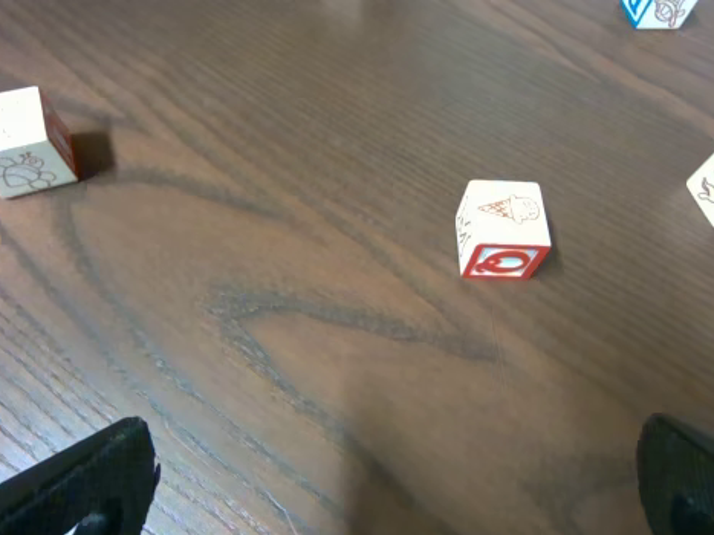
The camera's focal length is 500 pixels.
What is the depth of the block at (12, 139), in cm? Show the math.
Real size ≈ 4.0 cm
Edges: (3, 93), (24, 193)
Apparent size = √((24 − 3)² + (193 − 93)²) = 102 px
Depth = focal length × real size ÷ apparent size = 500 × 4.0 ÷ 102 = 19.6 cm
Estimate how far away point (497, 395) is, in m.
0.190
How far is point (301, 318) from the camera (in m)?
0.197
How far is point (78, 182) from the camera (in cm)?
21.7
